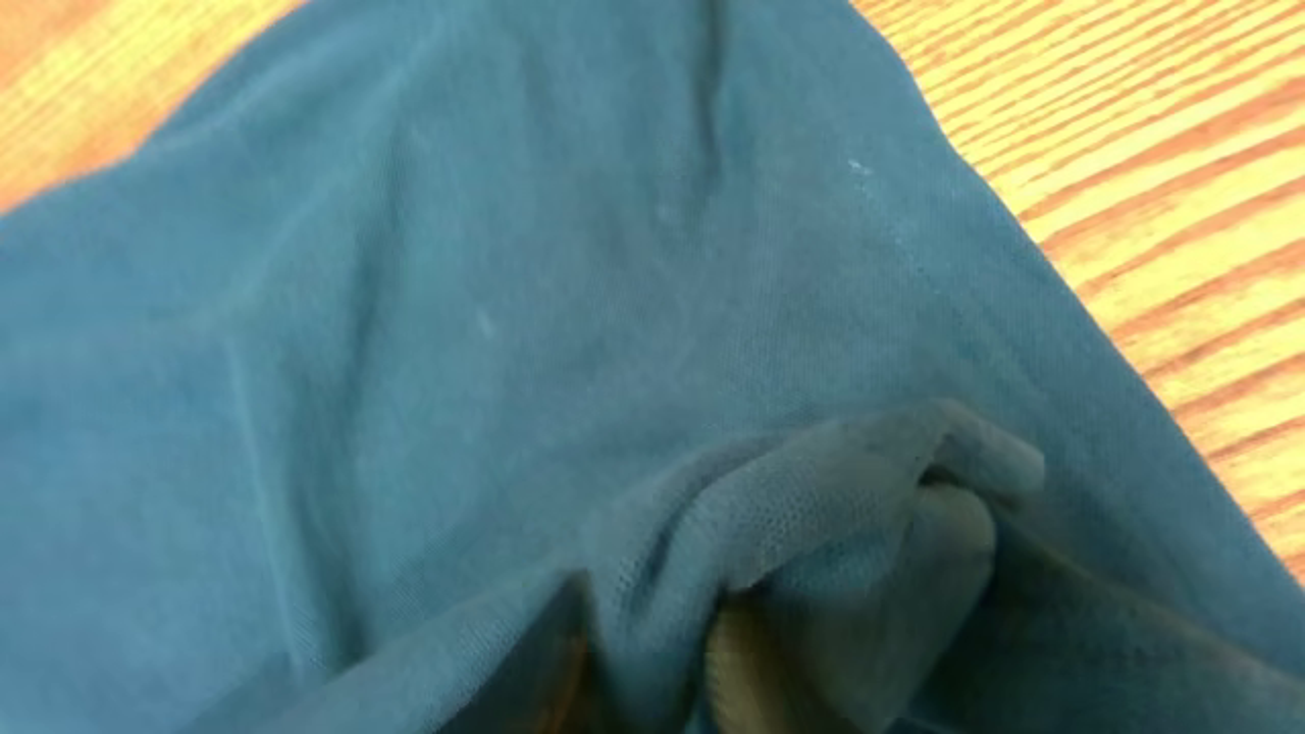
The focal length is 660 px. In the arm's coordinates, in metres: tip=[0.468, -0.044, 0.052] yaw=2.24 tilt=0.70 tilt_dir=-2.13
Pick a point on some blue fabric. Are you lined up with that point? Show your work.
Blue fabric: pixel (555, 292)
Where the gripper would land if it went straight down: (645, 607)
Offset right in the picture ~ -0.040 m
Offset up in the picture ~ 0.070 m
Picture right, in the arm's axes = (cos(yaw), sin(yaw)) = (cos(2.24), sin(2.24)) = (-0.620, 0.784)
Picture up, in the arm's axes = (-sin(yaw), cos(yaw)) = (-0.784, -0.620)
Move = offset right * picture right + offset up * picture up = -0.040 * (-0.620, 0.784) + 0.070 * (-0.784, -0.620) = (-0.030, -0.075) m
New position = tip + move = (0.468, -0.044) + (-0.030, -0.075) = (0.438, -0.119) m
Length of the move = sqrt((-0.030)**2 + (-0.075)**2) = 0.081 m
Lined up (within 0.02 m)? 0.081 >= 0.02, so no
